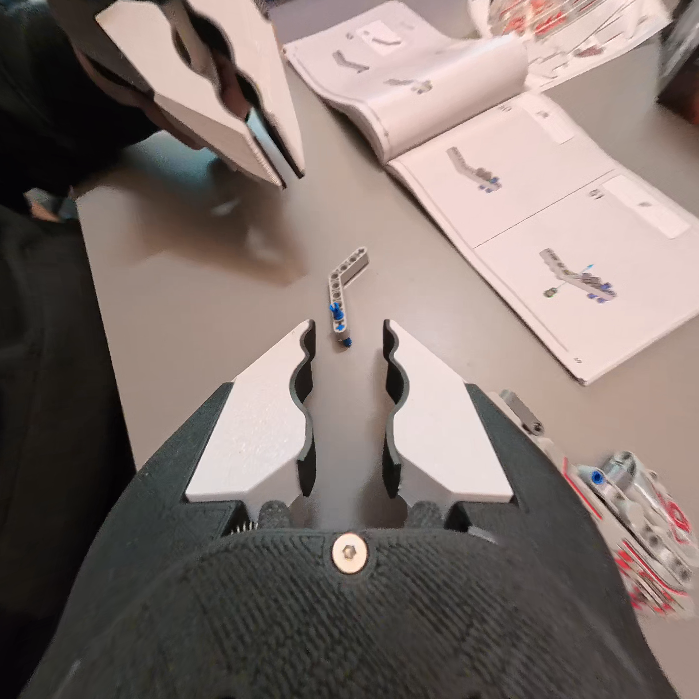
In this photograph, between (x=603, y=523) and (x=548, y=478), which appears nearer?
(x=548, y=478)

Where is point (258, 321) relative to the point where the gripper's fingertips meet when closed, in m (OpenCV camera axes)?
(-0.058, -0.003, 0.033)

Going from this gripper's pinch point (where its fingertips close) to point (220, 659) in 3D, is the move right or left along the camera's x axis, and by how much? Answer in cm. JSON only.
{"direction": "left", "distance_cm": 1.7}

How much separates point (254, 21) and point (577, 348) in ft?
0.735

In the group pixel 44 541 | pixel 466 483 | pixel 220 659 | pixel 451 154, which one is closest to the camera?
pixel 220 659

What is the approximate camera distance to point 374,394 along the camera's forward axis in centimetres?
16.2

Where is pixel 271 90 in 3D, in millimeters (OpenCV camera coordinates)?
(-36, -117, 133)

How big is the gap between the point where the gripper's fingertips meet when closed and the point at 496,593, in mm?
121

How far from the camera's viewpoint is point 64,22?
5.06 inches

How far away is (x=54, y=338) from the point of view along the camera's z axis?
0.177 m

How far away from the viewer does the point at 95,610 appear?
0.152 ft

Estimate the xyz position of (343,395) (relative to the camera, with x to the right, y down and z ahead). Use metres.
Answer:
(-0.003, 0.026, 0.164)

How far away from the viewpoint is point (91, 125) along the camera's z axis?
22.2cm

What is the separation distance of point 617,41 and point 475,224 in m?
0.217

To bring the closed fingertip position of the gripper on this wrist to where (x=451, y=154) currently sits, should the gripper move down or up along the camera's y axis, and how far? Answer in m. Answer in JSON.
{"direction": "up", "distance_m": 0.124}

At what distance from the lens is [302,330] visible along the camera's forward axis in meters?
0.121

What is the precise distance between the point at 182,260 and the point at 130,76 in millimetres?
100

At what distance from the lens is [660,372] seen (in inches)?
5.94

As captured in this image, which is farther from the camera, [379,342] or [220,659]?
[379,342]

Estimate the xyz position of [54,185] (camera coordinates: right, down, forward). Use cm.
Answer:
(-25.0, -13.9, 24.8)

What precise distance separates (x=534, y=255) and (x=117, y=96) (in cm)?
27.2

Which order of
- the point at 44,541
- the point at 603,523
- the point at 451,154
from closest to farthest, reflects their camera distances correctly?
the point at 603,523, the point at 44,541, the point at 451,154

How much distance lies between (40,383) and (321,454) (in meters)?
0.164

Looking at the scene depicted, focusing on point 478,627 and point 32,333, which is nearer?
point 478,627

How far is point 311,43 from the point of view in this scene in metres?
0.282

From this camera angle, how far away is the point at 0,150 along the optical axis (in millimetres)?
221

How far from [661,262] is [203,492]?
0.252 metres
